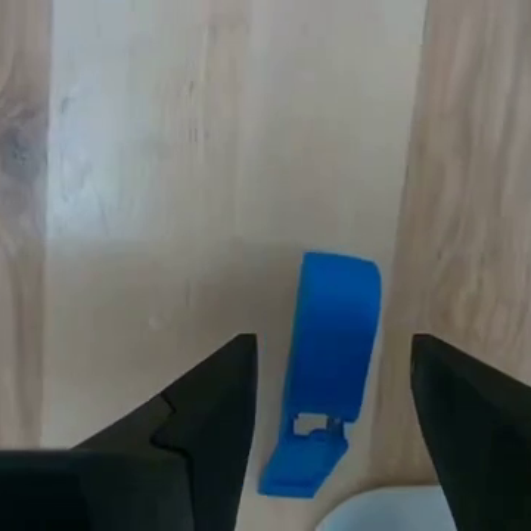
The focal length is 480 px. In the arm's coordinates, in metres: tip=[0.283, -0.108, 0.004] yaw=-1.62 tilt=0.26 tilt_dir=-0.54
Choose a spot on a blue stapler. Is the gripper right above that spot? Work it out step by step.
Blue stapler: at (323, 370)
Where the gripper would land: (336, 351)
Error right in the image ≈ -0.003 m
Error up in the image ≈ -0.004 m
Image right, in the arm's axes = (cos(yaw), sin(yaw)) = (cos(-1.62), sin(-1.62)) = (-0.049, -0.999)
Image up, in the arm's axes = (-sin(yaw), cos(yaw)) = (0.999, -0.049)
Move = error right × image right + error up × image up = -0.003 × (-0.049, -0.999) + (-0.004) × (0.999, -0.049) = (-0.004, 0.003) m
New position = tip + move = (0.283, -0.108) + (-0.004, 0.003) = (0.279, -0.105) m
Length of the move = √((-0.004)² + 0.003²) = 0.005 m
Lined up (within 0.02 m)? 0.005 < 0.02, so yes
